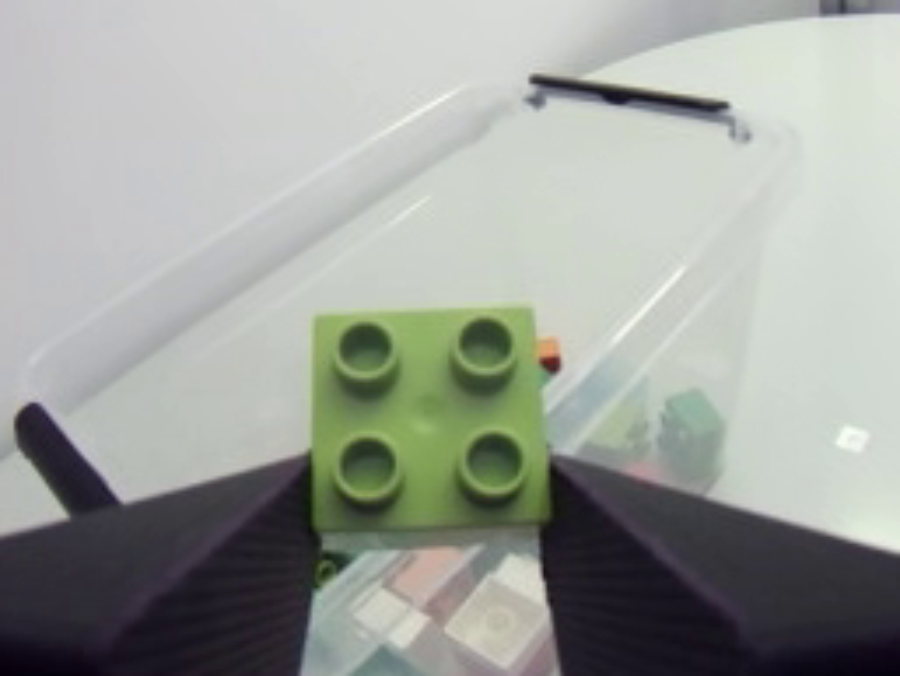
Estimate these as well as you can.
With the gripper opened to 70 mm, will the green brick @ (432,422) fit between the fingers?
yes
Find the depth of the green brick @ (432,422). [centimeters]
10.2
